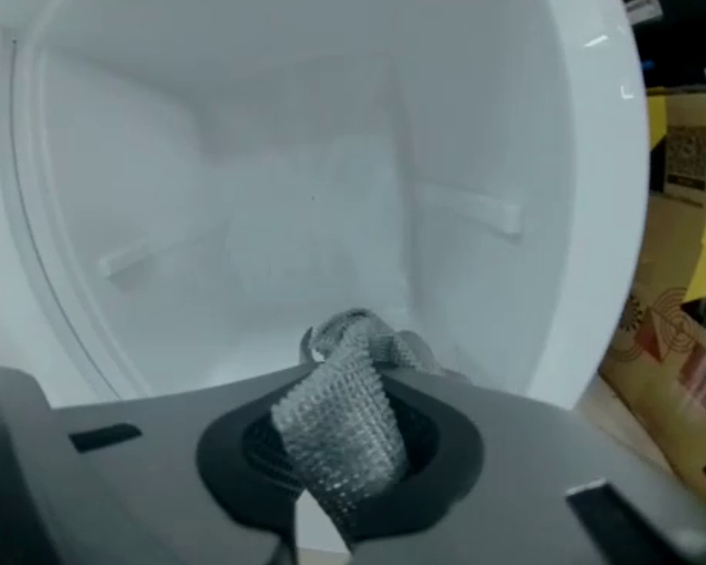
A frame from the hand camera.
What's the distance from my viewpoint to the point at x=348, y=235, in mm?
About 214 mm.

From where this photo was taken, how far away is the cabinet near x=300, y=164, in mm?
The depth is 188 mm.

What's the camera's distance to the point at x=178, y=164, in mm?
180 mm or so.

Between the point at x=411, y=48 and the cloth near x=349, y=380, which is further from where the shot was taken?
The more distant is the point at x=411, y=48.

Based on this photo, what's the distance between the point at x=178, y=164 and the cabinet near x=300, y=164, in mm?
Roughly 131 mm in a straight line.

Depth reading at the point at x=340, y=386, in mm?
Its depth is about 82 mm.

